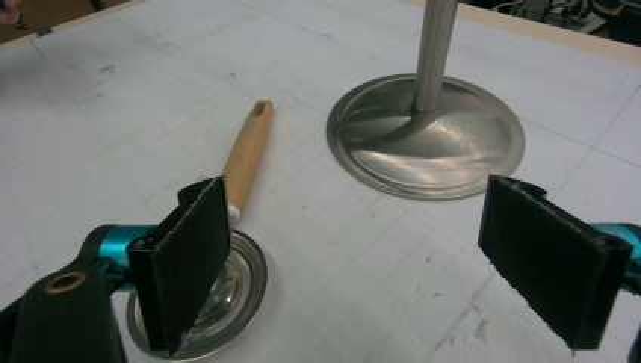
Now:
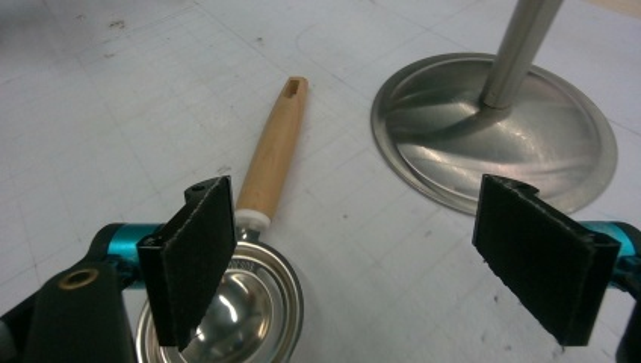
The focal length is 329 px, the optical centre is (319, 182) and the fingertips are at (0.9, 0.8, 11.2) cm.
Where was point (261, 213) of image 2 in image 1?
[233, 205]
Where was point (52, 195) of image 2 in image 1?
[50, 210]
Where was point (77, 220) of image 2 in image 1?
[74, 228]
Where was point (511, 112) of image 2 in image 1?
[438, 116]
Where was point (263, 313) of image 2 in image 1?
[234, 286]
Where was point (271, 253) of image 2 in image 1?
[244, 238]
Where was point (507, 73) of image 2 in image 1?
[427, 82]
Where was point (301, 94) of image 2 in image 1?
[267, 114]
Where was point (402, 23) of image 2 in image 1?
[354, 53]
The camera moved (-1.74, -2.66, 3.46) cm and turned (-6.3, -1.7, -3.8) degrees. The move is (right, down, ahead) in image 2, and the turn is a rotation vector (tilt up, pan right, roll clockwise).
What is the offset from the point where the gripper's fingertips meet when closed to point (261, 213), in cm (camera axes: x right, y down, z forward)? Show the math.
Same point in image 1: (233, 205)
Lens distortion: small
Corrected for the turn = (233, 205) rotated by (6.3, 1.7, 3.8) degrees = (243, 163)
Parallax in y = 163 − 213 = -50 px
Pixels from centre = 163 − 182 = -19 px
Depth = (focal length × move down − pixels from centre × move ahead) ÷ parallax = (329 × (-2.66) − (-19) × 3.46) ÷ (-50) = (-875.14 − (-65.74)) ÷ (-50) = -809.4 ÷ (-50) = 16.2 cm
Right of the camera = (x − centre x) × depth ÷ focal length = (261 − 319) × 16.2 ÷ 329 = -2.9 cm
Down from the camera = (y − centre y) × depth ÷ focal length = (213 − 182) × 16.2 ÷ 329 = 1.5 cm
Offset = (right, down, depth) − fingertips = (-2.9, 1.5, 16.2) − (0.9, 0.8, 11.2) = (-3.8, 0.7, 5.0) cm
If I closed now, would that point be between the fingertips? no
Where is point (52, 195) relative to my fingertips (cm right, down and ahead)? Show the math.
Same point in image 1: (50, 210)
Lens distortion: small
Corrected for the turn = (50, 210) rotated by (6.3, 1.7, 3.8) degrees = (66, 156)
Parallax in y = 156 − 195 = -39 px
Pixels from centre = 156 − 182 = -26 px
Depth = (focal length × move down − pixels from centre × move ahead) ÷ parallax = (329 × (-2.66) − (-26) × 3.46) ÷ (-39) = (-875.14 − (-89.96)) ÷ (-39) = -785.18 ÷ (-39) = 20.1 cm
Right of the camera ≈ -16.5 cm
Down from the camera ≈ 0.8 cm
Offset = (right, down, depth) − fingertips = (-16.5, 0.8, 20.1) − (0.9, 0.8, 11.2) = (-17.4, 0.0, 8.9) cm
If I closed now, would that point be between the fingertips? no
